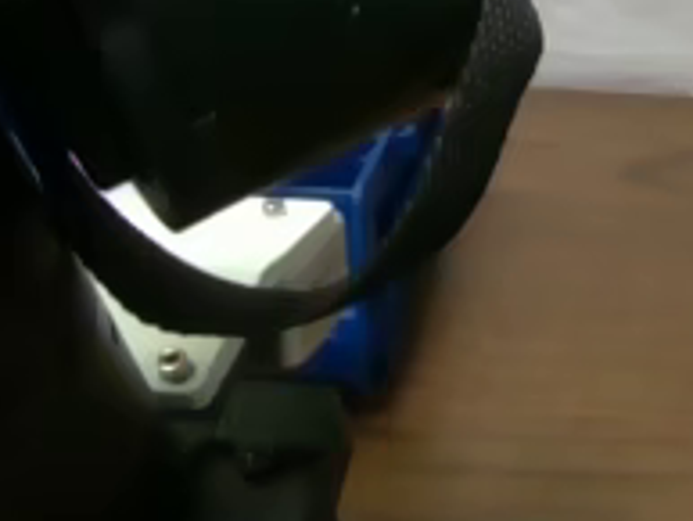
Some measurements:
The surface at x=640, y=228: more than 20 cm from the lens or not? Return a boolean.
True

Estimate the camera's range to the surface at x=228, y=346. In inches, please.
9.3 in

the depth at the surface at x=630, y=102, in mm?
596 mm

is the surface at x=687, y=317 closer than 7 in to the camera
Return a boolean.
False

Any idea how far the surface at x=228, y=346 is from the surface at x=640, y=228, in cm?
28.9 cm

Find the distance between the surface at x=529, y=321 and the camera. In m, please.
0.434 m

